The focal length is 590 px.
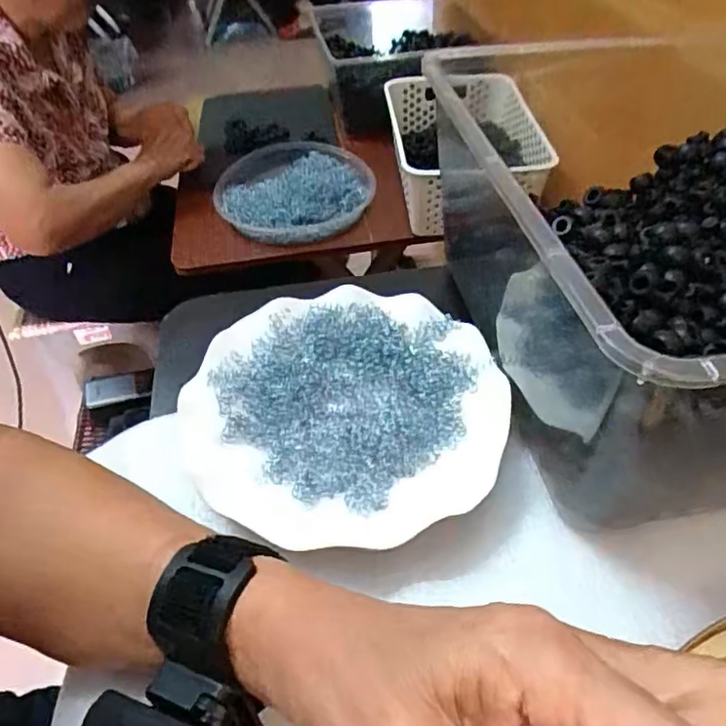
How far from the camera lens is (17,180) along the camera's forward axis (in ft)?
2.49

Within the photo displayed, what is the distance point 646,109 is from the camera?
3.960 feet

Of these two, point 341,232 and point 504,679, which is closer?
point 504,679

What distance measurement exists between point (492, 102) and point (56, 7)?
27.13 inches

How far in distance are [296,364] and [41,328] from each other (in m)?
0.92

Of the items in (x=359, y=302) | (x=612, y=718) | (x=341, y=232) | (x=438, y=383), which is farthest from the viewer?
(x=341, y=232)

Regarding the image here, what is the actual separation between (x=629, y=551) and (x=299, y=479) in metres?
0.17

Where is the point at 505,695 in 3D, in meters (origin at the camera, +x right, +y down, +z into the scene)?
(0.034, 0.079, 0.141)

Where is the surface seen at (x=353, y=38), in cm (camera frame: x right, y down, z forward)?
(-1.9, -66.9, 119.9)

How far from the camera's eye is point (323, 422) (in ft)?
1.13

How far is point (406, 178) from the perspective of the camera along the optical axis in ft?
2.58

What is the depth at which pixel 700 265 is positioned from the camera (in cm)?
34.4

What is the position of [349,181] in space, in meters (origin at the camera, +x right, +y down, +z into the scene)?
(-0.021, -0.286, 0.919)

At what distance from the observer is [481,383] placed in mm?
349

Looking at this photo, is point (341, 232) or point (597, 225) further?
point (341, 232)

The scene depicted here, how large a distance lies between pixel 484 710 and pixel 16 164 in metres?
0.84

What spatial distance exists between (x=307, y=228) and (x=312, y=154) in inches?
7.27

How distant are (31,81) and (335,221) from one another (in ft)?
1.55

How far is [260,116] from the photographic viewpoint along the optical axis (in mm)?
1095

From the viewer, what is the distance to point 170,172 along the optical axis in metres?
0.96

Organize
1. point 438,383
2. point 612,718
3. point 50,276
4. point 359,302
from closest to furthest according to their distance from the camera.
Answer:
1. point 612,718
2. point 438,383
3. point 359,302
4. point 50,276

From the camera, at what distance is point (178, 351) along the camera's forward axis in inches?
45.91

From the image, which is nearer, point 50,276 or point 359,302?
point 359,302
